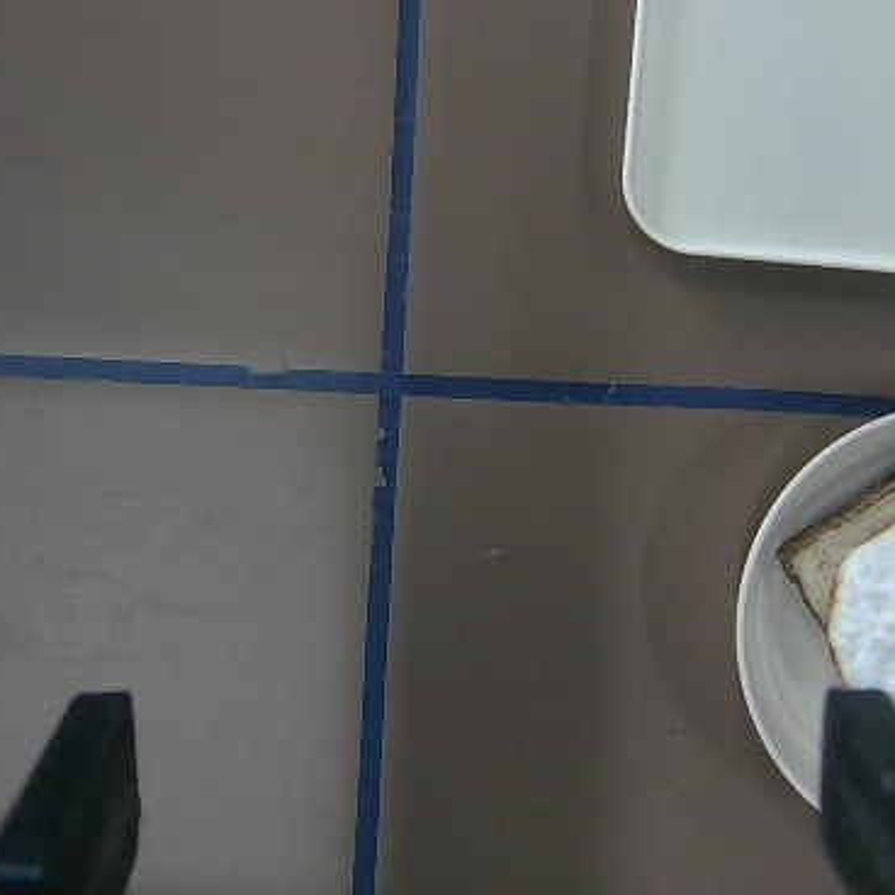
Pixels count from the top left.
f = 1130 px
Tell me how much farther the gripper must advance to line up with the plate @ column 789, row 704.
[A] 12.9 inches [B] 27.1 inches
A
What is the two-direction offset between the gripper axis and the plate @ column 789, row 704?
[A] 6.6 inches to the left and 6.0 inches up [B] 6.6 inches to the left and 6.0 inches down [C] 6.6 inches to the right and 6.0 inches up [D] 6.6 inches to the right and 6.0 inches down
D
